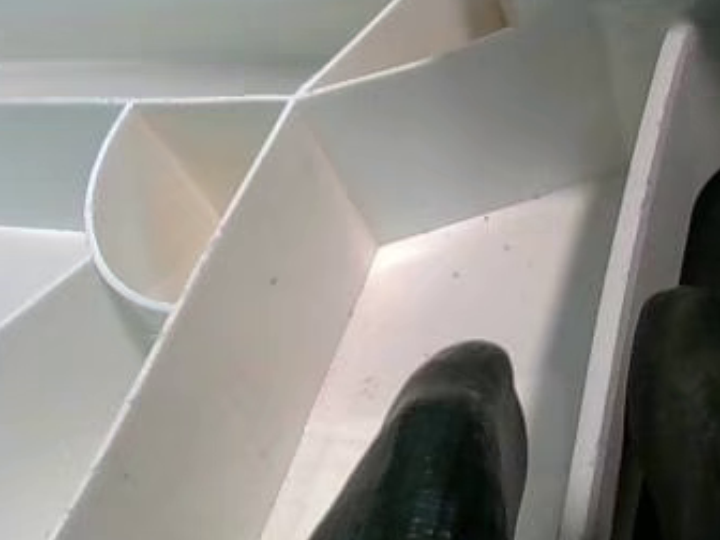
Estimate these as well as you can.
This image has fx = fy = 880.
### which one is more distant the point at 498,50 or the point at 97,54
the point at 97,54

### Depth reading at the point at 247,339?
roughly 5.1 in

### Report the depth value at the point at 624,39.
roughly 4.8 in

### what is distance of the point at 444,384 to the camera
roughly 3.4 in

### how far away is the point at 213,373 from the camera in this shot
roughly 4.8 in

### What's the camera's distance to the point at 290,523?
roughly 5.2 in

### How far apart are the point at 498,50 and the point at 213,373 in real space, point to point?
roughly 2.4 in

### Let me check the distance from the point at 247,339 to the point at 97,54.
roughly 5.5 in

